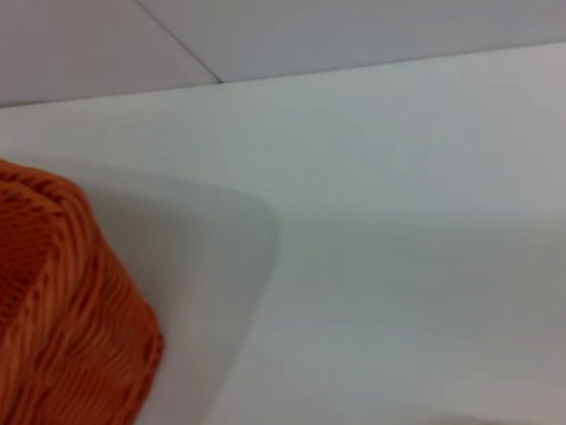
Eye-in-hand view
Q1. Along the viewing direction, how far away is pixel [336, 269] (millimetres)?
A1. Maybe 393 mm.

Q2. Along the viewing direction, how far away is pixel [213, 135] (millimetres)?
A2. Maybe 491 mm.

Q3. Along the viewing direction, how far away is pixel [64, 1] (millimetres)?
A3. Maybe 426 mm.

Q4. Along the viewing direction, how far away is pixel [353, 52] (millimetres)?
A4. Maybe 424 mm.

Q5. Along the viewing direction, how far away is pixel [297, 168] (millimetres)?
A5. Maybe 439 mm.

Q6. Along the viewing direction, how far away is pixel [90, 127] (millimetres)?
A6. Maybe 564 mm.

